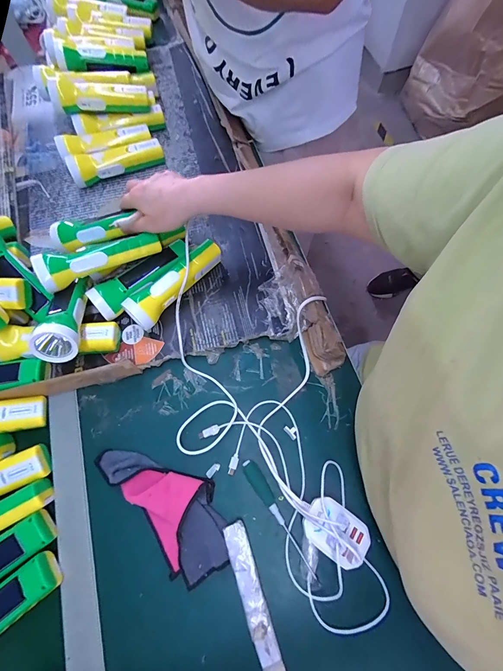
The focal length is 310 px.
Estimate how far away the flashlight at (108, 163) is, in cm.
57.2
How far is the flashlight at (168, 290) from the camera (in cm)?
47.1
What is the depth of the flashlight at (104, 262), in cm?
43.8
